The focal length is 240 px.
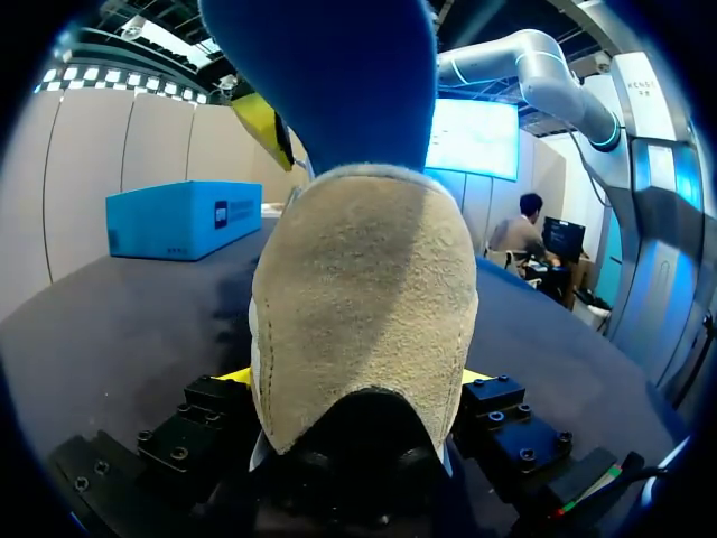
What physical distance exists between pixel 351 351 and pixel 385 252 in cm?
3.0

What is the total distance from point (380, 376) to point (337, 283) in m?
0.031

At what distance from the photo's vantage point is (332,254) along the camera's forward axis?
68mm

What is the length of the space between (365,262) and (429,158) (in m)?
1.995

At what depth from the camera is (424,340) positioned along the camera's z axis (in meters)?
0.068

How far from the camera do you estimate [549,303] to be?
1.017ft

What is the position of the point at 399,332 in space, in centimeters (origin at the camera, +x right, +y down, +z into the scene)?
(1.3, 1.7, 6.8)

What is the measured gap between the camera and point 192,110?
1.561 meters

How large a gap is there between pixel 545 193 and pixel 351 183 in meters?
2.879

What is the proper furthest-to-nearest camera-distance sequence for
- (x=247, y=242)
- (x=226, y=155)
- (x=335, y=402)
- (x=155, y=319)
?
(x=226, y=155) > (x=247, y=242) > (x=155, y=319) > (x=335, y=402)

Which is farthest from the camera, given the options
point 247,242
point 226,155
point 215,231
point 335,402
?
point 226,155

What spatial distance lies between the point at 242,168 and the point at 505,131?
263.7 centimetres

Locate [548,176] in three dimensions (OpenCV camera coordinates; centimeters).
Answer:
(212.6, -108.6, 180.7)

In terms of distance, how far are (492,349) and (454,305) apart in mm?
168

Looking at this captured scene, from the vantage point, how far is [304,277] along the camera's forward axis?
6.9 cm

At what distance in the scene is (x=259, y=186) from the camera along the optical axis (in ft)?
2.029

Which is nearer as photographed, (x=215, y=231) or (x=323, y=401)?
(x=323, y=401)

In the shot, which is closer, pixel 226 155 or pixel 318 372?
pixel 318 372

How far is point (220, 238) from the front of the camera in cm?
43.0

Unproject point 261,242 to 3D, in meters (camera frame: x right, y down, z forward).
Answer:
(-0.216, -0.073, 0.508)

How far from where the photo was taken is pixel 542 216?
1944 mm

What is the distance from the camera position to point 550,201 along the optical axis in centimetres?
188.2

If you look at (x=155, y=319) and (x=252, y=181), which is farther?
(x=252, y=181)
